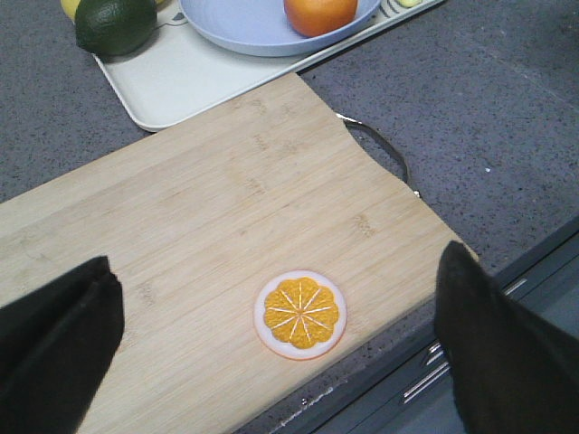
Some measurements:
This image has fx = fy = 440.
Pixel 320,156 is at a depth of 14 in.
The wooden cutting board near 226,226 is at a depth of 13 in.
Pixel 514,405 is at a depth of 3 in.
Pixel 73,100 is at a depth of 18 in.
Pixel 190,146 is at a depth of 15 in.
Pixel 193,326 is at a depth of 11 in.
